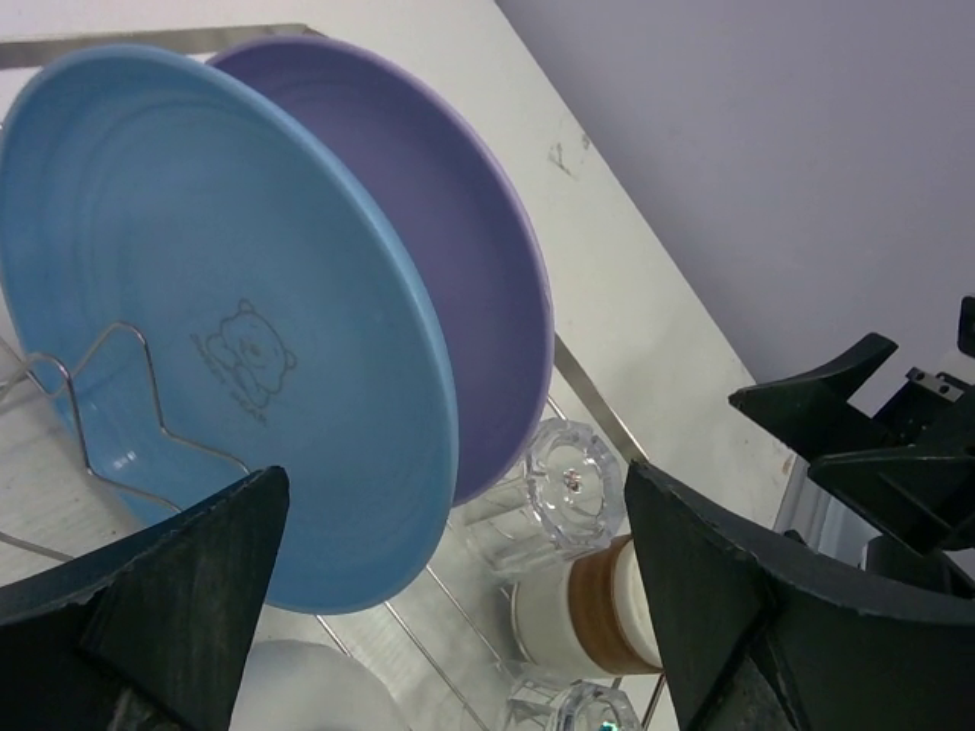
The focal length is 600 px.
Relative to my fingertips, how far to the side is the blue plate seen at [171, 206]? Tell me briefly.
Estimate: 4.0 inches to the left.
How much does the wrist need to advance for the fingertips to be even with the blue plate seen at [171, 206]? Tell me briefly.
3.7 inches in the pointing direction.
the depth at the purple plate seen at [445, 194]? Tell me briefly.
8.1 inches, roughly.
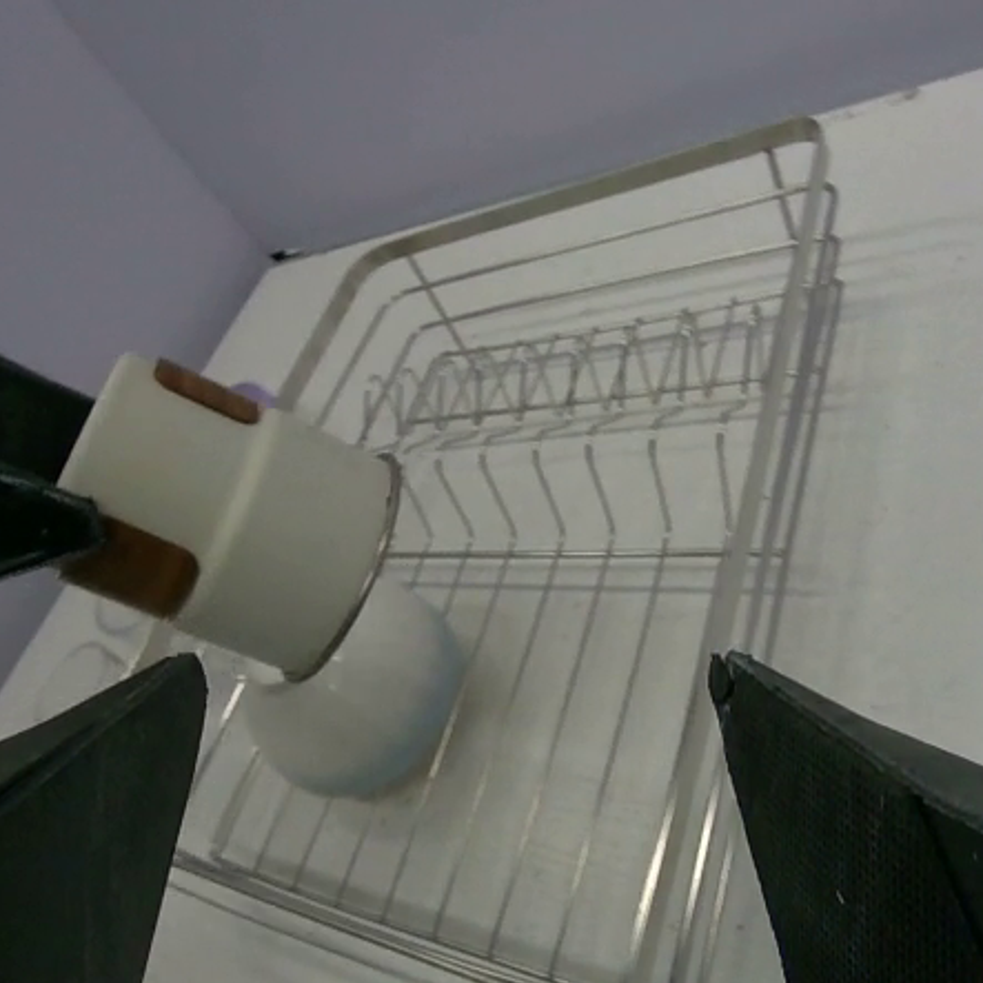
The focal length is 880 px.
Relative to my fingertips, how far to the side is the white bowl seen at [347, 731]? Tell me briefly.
Estimate: 2.0 inches to the left.
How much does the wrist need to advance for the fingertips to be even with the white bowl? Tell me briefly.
4.4 inches in the pointing direction.
